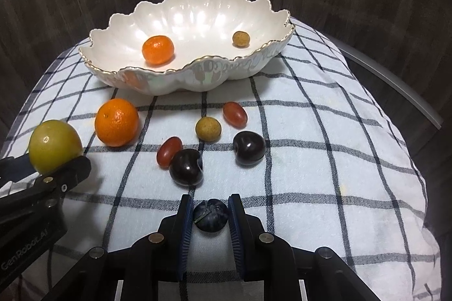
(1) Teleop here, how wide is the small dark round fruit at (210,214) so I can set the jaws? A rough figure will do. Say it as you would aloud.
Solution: two centimetres
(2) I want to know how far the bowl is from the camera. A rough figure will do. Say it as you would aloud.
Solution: thirty-one centimetres
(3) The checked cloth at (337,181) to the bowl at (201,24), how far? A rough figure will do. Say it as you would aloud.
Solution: thirty-three centimetres
